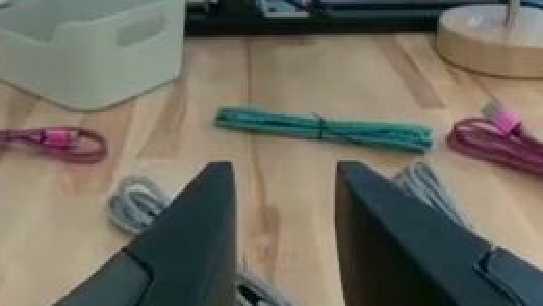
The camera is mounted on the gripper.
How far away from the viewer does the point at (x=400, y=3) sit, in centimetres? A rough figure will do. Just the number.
78
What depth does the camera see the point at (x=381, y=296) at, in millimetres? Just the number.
88
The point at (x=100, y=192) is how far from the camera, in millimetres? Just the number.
455
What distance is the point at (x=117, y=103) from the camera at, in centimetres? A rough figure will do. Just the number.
58
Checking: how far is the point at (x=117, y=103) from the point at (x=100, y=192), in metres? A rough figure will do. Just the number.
0.14
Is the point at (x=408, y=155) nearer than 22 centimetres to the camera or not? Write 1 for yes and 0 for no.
0
